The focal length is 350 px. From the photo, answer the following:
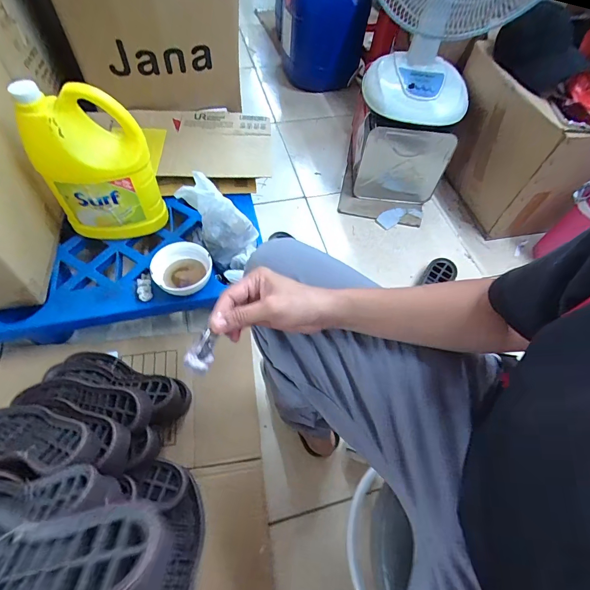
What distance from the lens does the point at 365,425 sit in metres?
0.39

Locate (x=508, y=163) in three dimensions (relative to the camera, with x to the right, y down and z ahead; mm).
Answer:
(642, -394, 1056)

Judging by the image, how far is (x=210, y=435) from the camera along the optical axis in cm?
69.1

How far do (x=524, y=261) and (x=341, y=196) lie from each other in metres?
0.54

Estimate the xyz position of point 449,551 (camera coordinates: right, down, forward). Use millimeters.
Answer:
(145, 242, 335)

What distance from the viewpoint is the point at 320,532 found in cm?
62.7

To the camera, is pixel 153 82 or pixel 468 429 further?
pixel 153 82

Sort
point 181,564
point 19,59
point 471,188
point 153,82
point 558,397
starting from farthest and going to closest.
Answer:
1. point 471,188
2. point 153,82
3. point 19,59
4. point 181,564
5. point 558,397

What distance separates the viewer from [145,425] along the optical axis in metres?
0.59

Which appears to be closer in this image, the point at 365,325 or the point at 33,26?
the point at 365,325

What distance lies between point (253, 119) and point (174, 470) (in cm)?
84.1

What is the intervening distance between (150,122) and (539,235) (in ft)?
3.67

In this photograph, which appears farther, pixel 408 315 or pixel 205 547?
pixel 205 547

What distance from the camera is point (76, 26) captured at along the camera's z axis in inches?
29.39

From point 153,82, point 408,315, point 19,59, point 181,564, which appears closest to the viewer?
point 408,315

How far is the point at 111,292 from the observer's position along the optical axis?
2.271ft

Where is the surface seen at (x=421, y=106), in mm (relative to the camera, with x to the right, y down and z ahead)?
(326, -486, 905)

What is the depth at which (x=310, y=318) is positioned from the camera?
33.9 centimetres

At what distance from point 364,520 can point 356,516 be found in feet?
0.04

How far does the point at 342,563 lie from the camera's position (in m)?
0.60

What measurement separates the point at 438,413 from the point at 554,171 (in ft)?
2.51

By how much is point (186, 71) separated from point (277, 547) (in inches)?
41.65

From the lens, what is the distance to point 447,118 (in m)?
0.90
